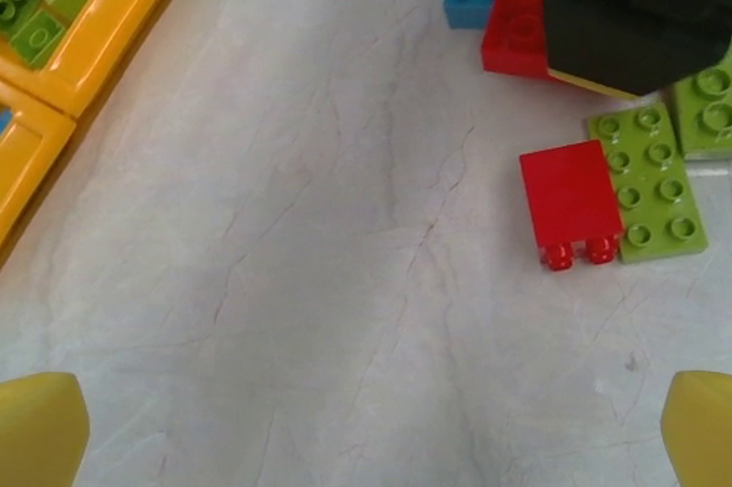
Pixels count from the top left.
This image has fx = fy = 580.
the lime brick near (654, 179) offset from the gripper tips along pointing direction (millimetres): 143
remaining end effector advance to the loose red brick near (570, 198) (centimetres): 12.7
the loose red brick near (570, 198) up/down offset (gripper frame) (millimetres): down by 29
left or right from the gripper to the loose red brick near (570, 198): right
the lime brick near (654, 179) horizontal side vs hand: right
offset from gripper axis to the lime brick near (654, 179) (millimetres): right by 115, then down by 28
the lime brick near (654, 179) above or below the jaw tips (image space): above
